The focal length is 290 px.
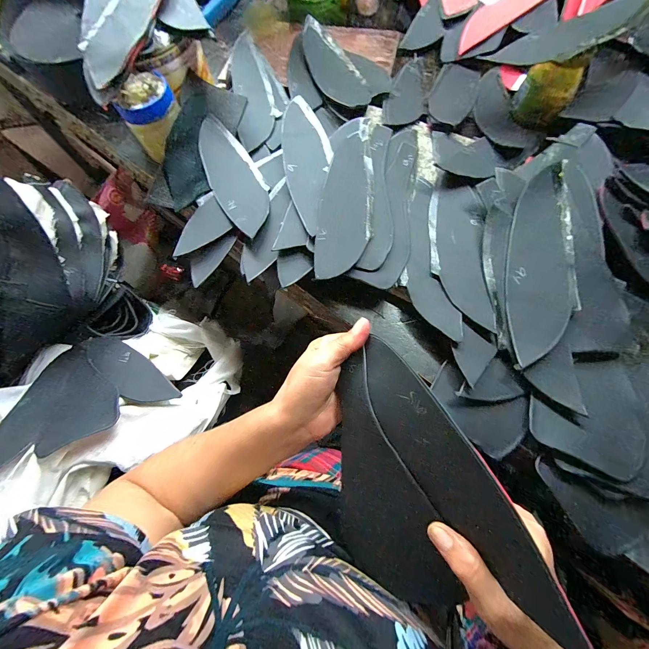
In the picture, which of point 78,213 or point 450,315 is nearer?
point 450,315

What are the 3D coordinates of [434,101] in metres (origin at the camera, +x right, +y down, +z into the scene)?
(0.174, -0.355, 0.460)

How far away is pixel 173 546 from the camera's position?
0.21m

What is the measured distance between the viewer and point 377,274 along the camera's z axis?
1.119 ft

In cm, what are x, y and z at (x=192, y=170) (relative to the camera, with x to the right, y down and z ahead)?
(-19.4, -22.5, 42.5)

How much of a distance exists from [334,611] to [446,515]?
106 mm

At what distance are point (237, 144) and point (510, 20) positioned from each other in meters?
0.47

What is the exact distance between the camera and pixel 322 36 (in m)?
0.47

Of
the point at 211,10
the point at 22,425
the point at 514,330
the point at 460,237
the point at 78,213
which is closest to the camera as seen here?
the point at 514,330

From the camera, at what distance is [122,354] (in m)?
0.47

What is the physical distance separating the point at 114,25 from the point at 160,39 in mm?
56

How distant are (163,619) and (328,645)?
0.11 metres

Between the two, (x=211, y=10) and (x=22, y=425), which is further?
(x=211, y=10)

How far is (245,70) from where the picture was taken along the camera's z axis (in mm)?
464

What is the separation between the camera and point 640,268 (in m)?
0.33

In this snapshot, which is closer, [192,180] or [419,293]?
[419,293]

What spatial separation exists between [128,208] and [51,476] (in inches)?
20.85

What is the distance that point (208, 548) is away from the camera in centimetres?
22.2

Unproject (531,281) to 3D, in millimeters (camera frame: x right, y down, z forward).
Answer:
(227, -48, 317)

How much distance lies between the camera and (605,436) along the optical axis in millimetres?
277

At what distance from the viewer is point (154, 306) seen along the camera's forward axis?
61.0 cm

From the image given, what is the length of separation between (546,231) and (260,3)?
2.368 feet

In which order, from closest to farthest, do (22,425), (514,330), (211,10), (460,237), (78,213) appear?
(514,330), (460,237), (22,425), (78,213), (211,10)
